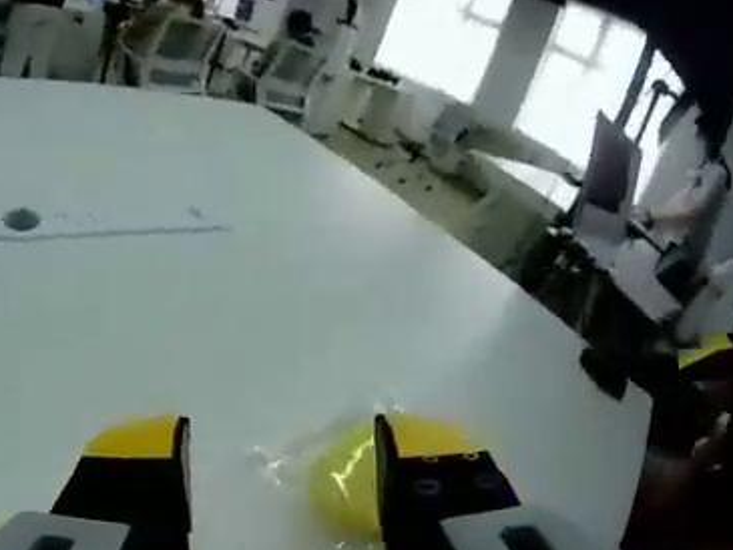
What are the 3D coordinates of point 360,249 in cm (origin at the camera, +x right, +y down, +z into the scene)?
(-0.8, -3.5, 60.3)

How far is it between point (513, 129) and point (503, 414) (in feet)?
15.433

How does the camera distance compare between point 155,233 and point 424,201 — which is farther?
point 424,201

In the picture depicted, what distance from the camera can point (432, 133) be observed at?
14.739ft

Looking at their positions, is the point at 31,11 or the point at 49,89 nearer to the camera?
the point at 49,89

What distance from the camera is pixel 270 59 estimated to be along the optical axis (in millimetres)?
2686

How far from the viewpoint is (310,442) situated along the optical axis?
11.75 inches

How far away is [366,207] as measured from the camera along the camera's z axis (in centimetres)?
75.1

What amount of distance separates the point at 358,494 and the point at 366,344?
0.670 feet

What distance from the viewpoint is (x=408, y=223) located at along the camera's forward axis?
2.535 ft

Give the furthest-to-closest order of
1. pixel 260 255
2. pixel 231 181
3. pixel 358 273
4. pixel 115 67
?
pixel 115 67, pixel 231 181, pixel 358 273, pixel 260 255

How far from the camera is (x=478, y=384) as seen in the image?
449 millimetres

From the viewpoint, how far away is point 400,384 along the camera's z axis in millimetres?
399

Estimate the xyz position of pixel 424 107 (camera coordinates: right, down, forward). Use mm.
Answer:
(749, -1959, 4772)

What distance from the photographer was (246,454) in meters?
0.265

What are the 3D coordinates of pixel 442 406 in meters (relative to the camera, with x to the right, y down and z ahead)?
(0.077, 0.127, 0.396)

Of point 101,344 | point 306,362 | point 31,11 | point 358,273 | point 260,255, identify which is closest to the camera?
point 101,344

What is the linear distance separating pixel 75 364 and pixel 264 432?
5.74 inches

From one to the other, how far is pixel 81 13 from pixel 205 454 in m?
3.015

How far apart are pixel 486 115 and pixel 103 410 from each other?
5.011m

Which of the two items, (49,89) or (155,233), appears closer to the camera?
(155,233)

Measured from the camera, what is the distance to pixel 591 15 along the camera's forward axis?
3675 millimetres

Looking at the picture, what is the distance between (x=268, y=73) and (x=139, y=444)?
305.7 centimetres
